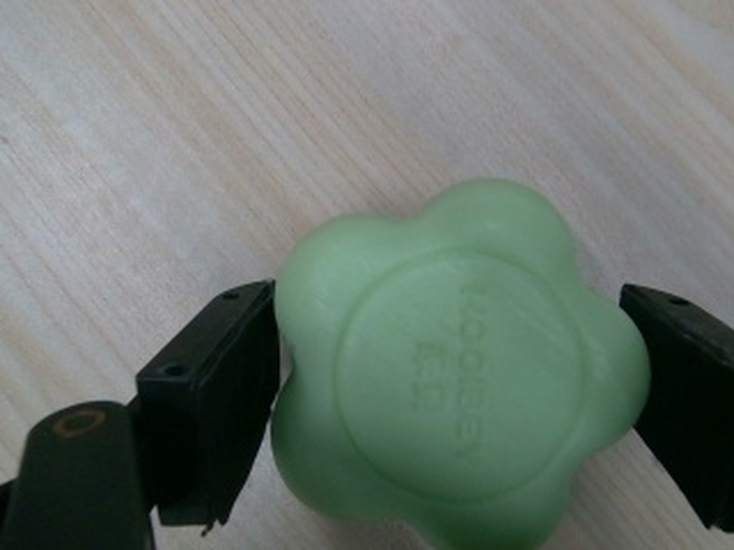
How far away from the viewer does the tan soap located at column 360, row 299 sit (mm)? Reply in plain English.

This image doesn't seem to have a tan soap in it.

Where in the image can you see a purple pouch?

I don't see any purple pouch in this image.

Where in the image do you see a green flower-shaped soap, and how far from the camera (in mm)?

column 462, row 367, 64 mm

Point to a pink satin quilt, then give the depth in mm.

I can't spot any pink satin quilt.

